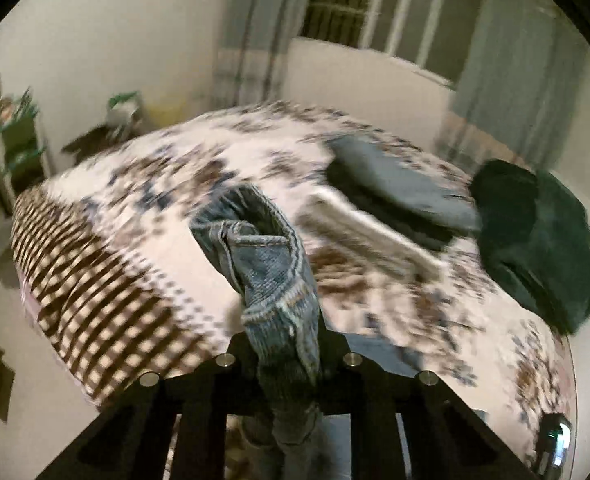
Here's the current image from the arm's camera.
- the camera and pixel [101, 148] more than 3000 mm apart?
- no
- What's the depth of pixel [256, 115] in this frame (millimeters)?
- about 1158 mm
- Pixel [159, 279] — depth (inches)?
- about 14.6 in
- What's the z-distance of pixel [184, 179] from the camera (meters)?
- about 0.600 m
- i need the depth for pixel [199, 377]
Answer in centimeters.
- about 6.7 cm
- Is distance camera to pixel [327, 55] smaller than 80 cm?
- no
